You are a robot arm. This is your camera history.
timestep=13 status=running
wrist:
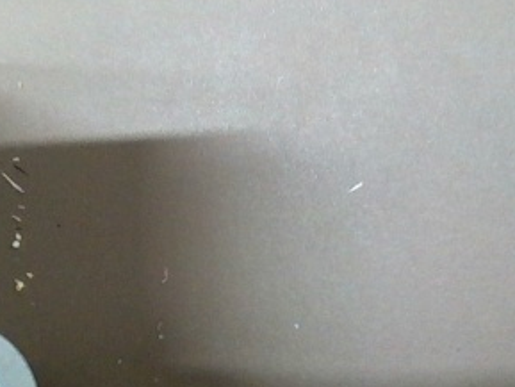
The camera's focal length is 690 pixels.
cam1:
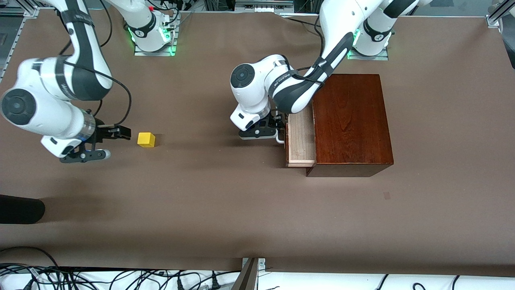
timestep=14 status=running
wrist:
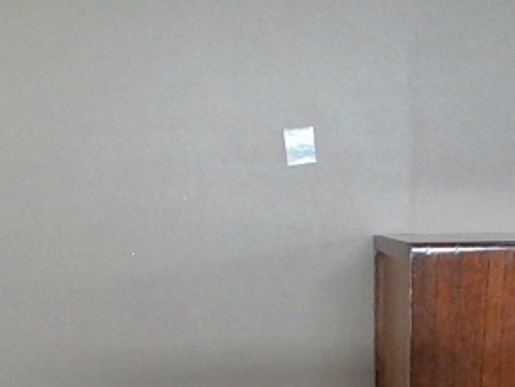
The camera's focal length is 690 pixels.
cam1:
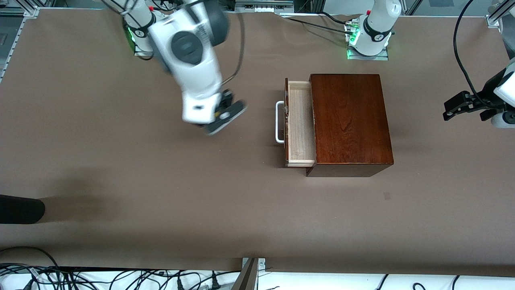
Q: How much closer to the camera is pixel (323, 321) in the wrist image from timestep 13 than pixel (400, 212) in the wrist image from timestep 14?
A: 0.320m
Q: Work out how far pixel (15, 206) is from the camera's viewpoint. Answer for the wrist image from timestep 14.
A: Roughly 0.594m
